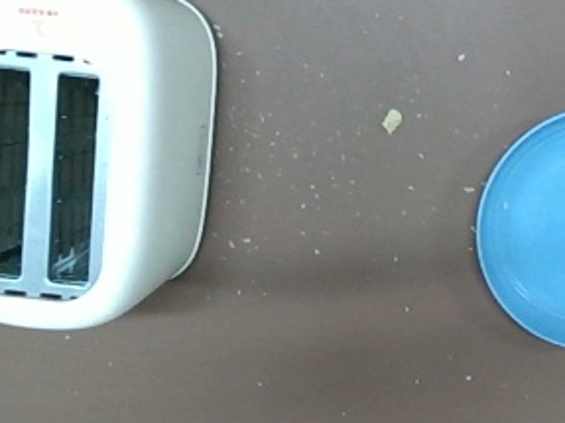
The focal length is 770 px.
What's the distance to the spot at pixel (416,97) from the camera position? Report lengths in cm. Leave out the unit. 60.0
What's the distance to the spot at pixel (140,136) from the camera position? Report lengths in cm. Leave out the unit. 47.5
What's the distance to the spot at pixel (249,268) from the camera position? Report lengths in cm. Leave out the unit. 64.5
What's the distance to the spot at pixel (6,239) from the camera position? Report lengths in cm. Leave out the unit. 53.3
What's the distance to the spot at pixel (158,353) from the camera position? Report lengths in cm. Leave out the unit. 66.9
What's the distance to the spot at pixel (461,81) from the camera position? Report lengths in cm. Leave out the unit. 59.3
